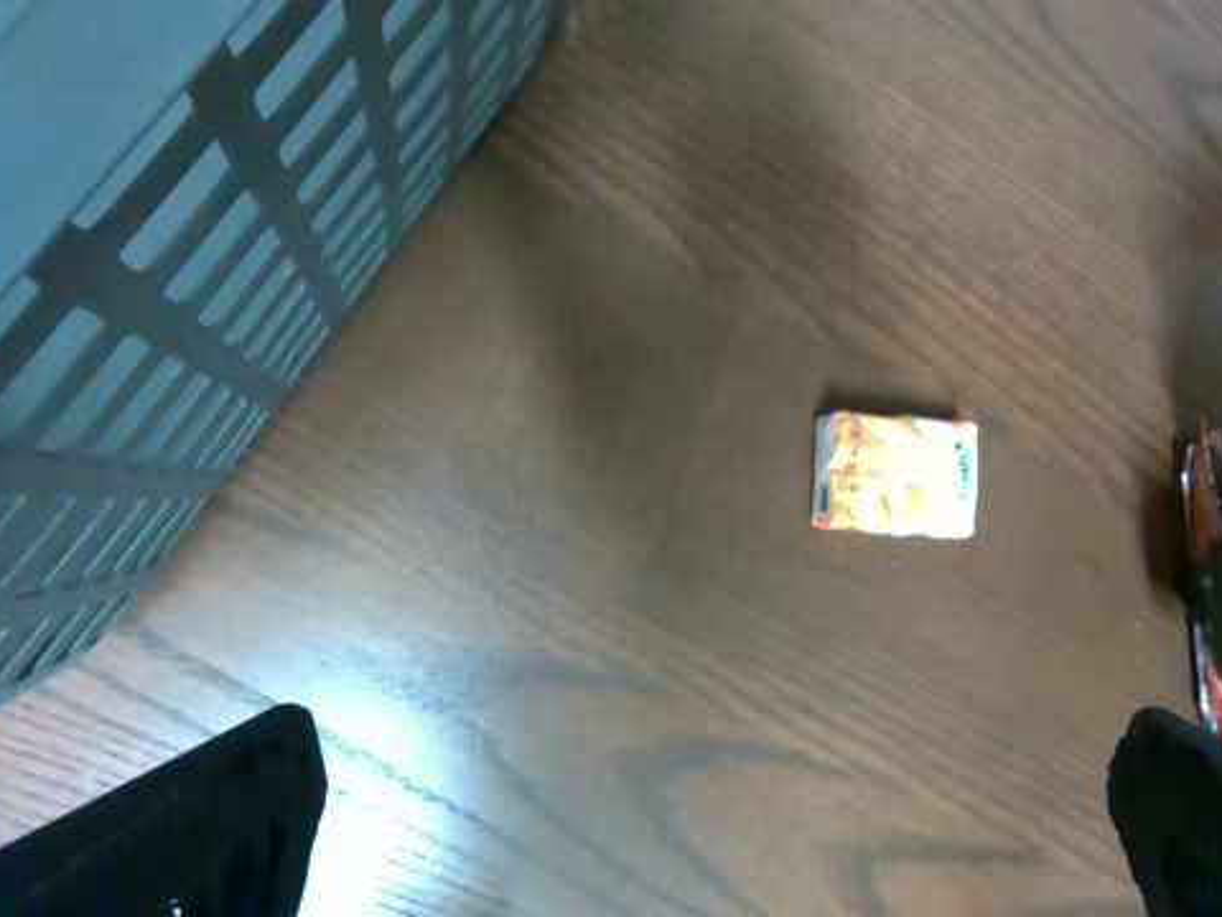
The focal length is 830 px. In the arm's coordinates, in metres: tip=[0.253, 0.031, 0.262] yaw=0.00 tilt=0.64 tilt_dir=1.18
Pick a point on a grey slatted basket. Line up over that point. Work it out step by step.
Grey slatted basket: at (77, 429)
Spot straight below the gripper: (534, 617)
Offset right in the picture ≈ -0.110 m
Offset up in the picture ≈ 0.050 m
Picture right, in the arm's axes = (cos(yaw), sin(yaw)) = (cos(0.00), sin(0.00)) = (1.000, 0.000)
Picture up, in the arm's axes = (-sin(yaw), cos(yaw)) = (0.000, 1.000)
Move = offset right · picture right + offset up · picture up = -0.110 · (1.000, 0.000) + 0.050 · (0.000, 1.000) = (-0.110, 0.050) m
Target = tip + move = (0.253, 0.031) + (-0.110, 0.050) = (0.143, 0.081) m
Distance to move = √((-0.110)² + 0.050²) = 0.121 m
Already lined up (within 0.02 m)? 0.121 ≥ 0.02, so no
